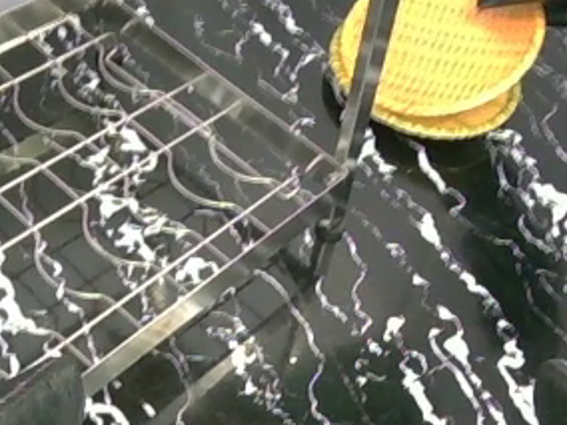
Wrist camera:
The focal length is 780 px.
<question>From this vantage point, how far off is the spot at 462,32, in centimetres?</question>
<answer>It's 71.4 centimetres away.</answer>
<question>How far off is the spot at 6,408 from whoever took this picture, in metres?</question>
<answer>Roughly 0.113 metres from the viewpoint.</answer>
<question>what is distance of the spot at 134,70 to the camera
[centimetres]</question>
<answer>Approximately 70.0 centimetres.</answer>
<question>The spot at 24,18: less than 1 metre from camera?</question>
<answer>Yes</answer>
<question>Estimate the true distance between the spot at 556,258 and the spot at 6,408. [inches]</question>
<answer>roughly 22.5 inches</answer>
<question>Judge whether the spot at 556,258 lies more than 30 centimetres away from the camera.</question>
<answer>Yes</answer>
